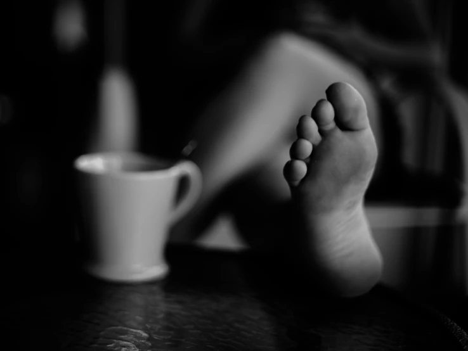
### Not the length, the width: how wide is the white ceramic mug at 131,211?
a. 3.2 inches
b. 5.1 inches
a.

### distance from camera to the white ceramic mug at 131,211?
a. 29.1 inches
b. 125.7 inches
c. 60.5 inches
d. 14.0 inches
a.

